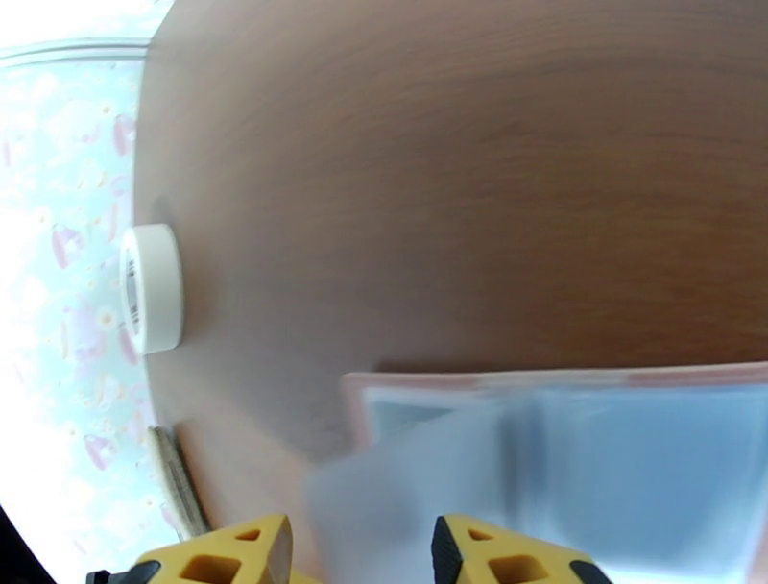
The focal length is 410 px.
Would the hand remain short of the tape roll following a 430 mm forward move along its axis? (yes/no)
No.

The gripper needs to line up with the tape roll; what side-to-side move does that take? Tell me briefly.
184 mm left, more or less.

